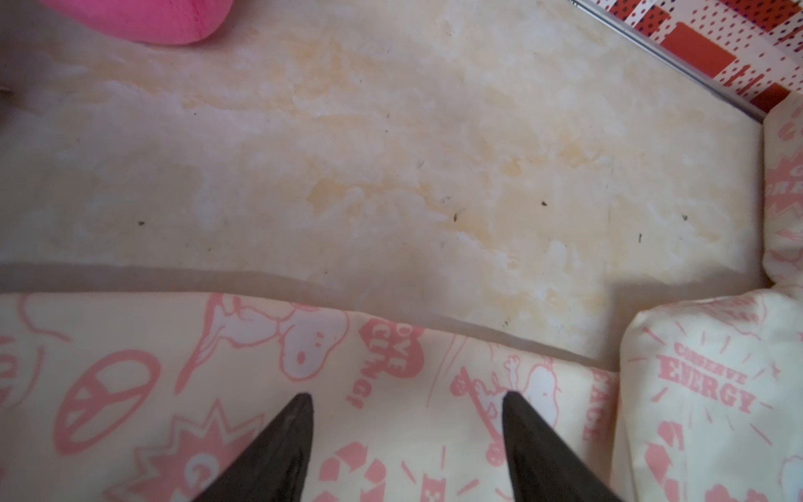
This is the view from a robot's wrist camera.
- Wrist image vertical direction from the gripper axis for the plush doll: Up.
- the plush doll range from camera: 12.0 cm.
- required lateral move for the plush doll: Left.
